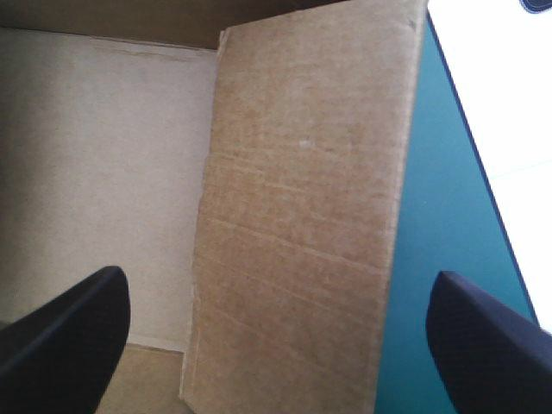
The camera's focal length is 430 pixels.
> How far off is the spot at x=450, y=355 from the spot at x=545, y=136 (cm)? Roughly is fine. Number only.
18
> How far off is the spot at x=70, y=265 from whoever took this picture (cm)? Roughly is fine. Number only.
26
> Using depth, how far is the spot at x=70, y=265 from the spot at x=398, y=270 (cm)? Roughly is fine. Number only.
19
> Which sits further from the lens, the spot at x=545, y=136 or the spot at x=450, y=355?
spot at x=545, y=136
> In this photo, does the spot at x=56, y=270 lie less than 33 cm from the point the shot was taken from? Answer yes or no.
Yes
